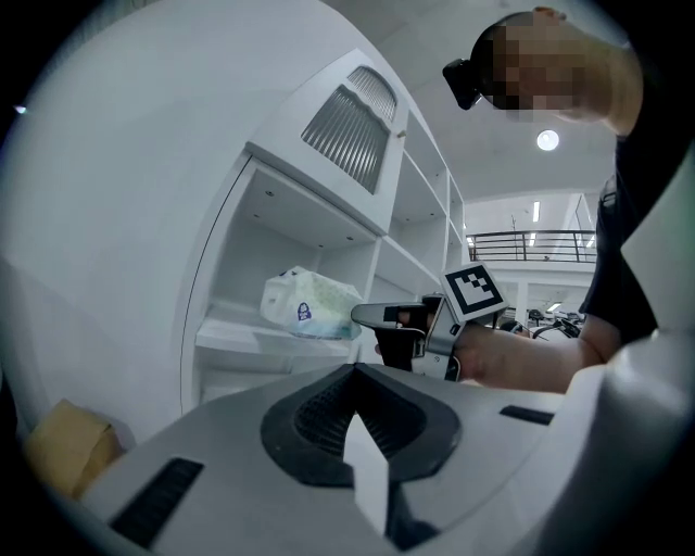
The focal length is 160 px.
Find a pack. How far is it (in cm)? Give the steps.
Location: (308, 303)
Endpoints: (301, 336), (324, 276)
Apparent span = sqrt((324 - 301)^2 + (336 - 276)^2) = 64 px
Actual span: about 8.2 cm
Depth = focal length * actual span / apparent span = 160 * 8.2 / 64 = 20.5 cm
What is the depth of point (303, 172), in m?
0.21
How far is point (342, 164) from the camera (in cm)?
26.2
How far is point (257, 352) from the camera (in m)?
0.20
